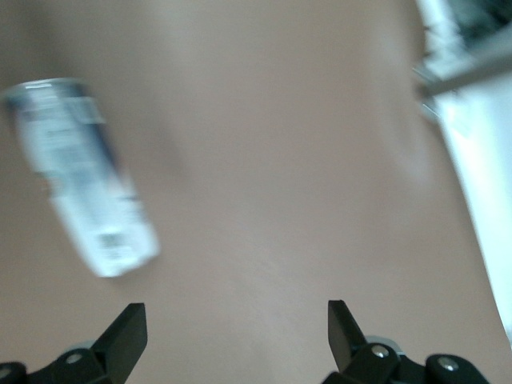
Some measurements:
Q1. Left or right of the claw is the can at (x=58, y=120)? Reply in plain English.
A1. The can at (x=58, y=120) lies to the gripper's left.

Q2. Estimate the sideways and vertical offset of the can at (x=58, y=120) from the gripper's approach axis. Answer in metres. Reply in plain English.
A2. The in-plane displacement from the gripper axis to the can at (x=58, y=120) amounts to 0.206 metres left and 0.119 metres up.

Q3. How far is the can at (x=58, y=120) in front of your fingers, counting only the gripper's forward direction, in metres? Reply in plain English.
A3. The forward distance from the fingertips along the tool axis to the can at (x=58, y=120) is 0.189 metres.

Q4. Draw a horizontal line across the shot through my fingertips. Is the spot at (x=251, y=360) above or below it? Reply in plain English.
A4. The spot at (x=251, y=360) appears below the fingertips in the shot.

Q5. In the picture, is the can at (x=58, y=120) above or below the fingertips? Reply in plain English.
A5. The can at (x=58, y=120) appears above the fingertips in the picture.

